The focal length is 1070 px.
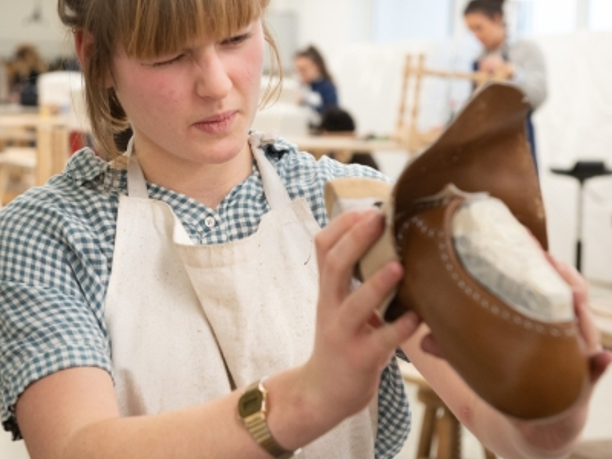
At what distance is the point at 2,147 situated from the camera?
28.5 ft

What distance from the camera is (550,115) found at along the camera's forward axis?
29.3 feet

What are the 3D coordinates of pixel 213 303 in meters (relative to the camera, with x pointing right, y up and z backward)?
(-0.11, -0.09, -1.25)

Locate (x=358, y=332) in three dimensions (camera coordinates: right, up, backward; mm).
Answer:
(40, -79, -827)

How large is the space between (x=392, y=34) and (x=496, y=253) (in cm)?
1196

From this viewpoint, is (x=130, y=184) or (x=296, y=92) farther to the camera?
(x=296, y=92)

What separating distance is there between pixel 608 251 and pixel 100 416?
300 inches

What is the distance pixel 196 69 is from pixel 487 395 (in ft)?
1.69

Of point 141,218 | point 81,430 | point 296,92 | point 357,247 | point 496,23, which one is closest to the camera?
point 357,247

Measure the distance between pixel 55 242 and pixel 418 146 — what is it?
5863 millimetres

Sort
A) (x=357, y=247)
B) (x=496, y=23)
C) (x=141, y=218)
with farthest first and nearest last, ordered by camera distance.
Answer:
(x=496, y=23) → (x=141, y=218) → (x=357, y=247)

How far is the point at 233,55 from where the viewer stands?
117 cm

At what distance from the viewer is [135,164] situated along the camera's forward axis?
1.32m

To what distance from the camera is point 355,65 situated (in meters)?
12.0

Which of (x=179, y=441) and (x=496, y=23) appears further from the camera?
(x=496, y=23)

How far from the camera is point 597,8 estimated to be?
367 inches

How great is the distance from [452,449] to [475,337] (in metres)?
2.53

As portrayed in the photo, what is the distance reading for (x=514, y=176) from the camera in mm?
927

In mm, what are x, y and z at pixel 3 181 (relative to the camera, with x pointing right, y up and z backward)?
(-2133, 339, -7452)

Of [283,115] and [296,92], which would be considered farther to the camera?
[296,92]

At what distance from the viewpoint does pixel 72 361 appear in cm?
107

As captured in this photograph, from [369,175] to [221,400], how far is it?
0.52m

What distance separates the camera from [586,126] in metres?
8.50
